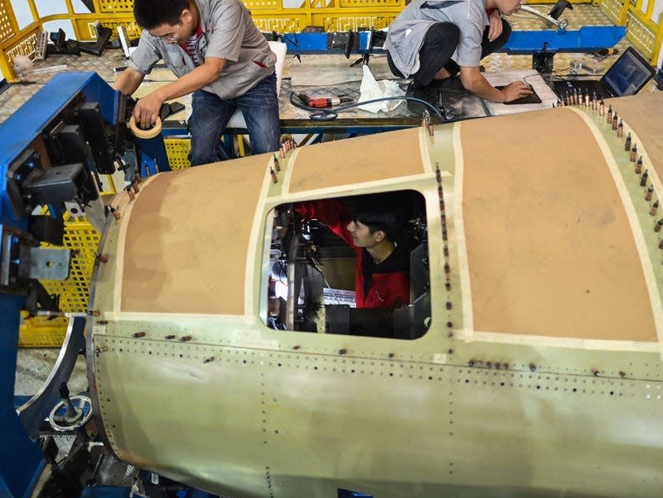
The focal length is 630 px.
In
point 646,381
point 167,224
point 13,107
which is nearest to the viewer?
point 646,381

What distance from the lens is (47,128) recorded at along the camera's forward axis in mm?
2740

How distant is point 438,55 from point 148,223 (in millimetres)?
3181

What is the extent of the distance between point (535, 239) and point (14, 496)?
2352 millimetres

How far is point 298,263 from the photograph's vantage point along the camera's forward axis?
3.20 meters

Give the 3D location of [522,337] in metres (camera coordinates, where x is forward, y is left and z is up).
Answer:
(2.41, -0.72, -0.33)

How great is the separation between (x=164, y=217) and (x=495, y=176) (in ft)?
5.03

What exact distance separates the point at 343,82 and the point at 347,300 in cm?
294

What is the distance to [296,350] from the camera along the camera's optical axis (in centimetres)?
255

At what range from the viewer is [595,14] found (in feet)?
23.9

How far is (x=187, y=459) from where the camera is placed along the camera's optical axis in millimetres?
2785

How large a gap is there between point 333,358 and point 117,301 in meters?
1.00

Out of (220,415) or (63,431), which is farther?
(63,431)

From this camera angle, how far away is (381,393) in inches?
97.5

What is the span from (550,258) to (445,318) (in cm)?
48

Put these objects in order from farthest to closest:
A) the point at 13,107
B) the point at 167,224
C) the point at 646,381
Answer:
1. the point at 13,107
2. the point at 167,224
3. the point at 646,381

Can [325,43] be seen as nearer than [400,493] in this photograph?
No

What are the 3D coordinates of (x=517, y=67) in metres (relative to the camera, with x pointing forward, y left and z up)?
(6.32, -1.86, 1.81)

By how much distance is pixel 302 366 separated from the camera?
8.33ft

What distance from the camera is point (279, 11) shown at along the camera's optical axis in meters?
7.08

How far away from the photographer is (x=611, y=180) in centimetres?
265

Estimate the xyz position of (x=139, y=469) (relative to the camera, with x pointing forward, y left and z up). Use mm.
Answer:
(3250, 995, -1139)

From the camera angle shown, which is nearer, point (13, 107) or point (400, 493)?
point (400, 493)
